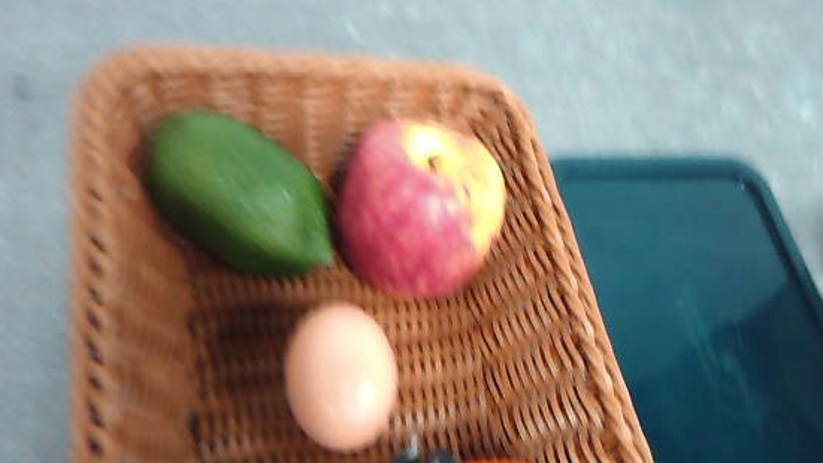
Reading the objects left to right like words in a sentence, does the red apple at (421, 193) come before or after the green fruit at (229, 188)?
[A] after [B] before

A

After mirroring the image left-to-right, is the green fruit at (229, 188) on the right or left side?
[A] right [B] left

A

